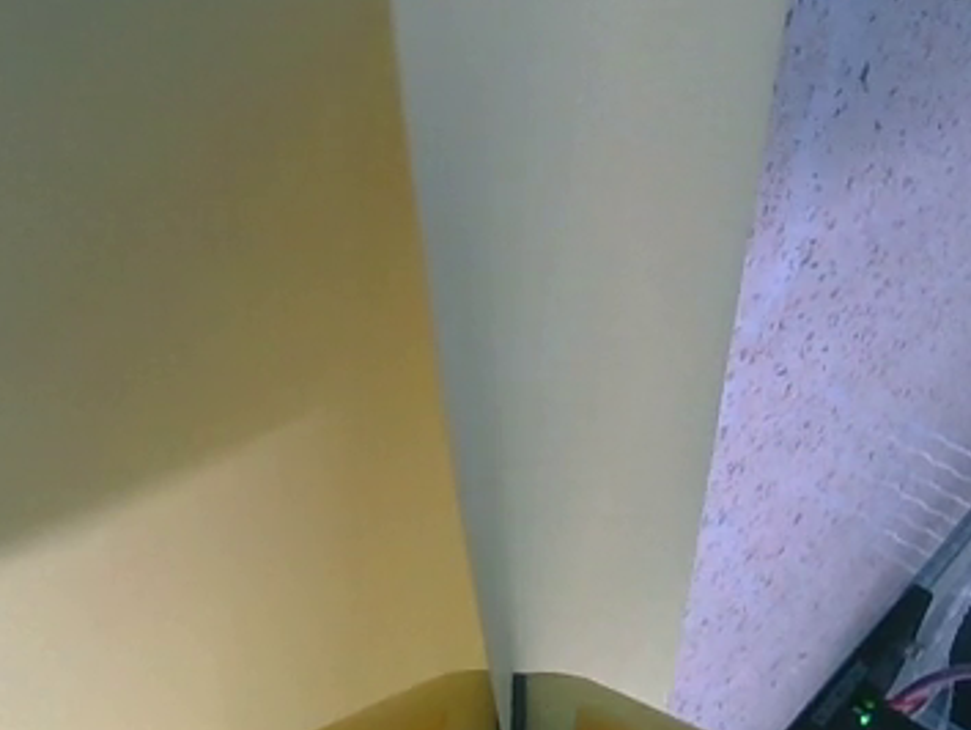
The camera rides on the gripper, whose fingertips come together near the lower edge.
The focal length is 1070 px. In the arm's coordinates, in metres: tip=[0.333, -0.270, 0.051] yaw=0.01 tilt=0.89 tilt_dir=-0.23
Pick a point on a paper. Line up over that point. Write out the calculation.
Paper: at (149, 531)
Spot straight below the gripper: (221, 504)
Offset right in the image ~ -0.008 m
Offset up in the image ~ 0.002 m
Image right, in the arm's axes = (cos(yaw), sin(yaw)) = (cos(0.01), sin(0.01)) = (1.000, 0.010)
Image up, in the arm's axes = (-sin(yaw), cos(yaw)) = (-0.010, 1.000)
Move = offset right * image right + offset up * image up = -0.008 * (1.000, 0.010) + 0.002 * (-0.010, 1.000) = (-0.008, 0.002) m
Target = tip + move = (0.333, -0.270) + (-0.008, 0.002) = (0.325, -0.268) m
Length of the move = sqrt((-0.008)**2 + 0.002**2) = 0.008 m
Lined up before moving (within 0.02 m)? 0.008 < 0.02, so yes
